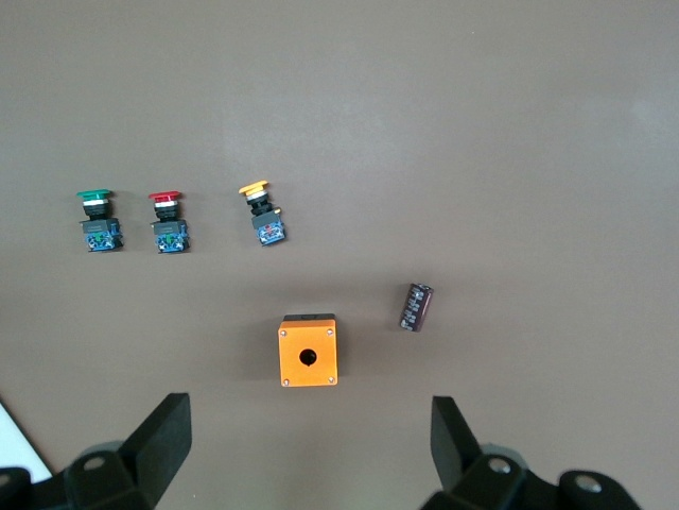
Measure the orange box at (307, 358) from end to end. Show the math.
True size: about 9.0 cm
Endpoints: (306, 314), (309, 384)
Size in the image = sqrt((309 - 306)^2 + (384 - 314)^2) = 70 px
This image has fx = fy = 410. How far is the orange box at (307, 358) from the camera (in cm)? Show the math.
Depth = focal length * true size / size in the image = 410 * 9.0 / 70 = 52.7 cm
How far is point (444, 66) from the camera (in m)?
0.532
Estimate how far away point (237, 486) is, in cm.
61.1
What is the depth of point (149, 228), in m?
0.553
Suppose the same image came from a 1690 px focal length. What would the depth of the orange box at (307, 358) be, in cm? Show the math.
Depth = focal length * true size / size in the image = 1690 * 9.0 / 70 = 217.3 cm
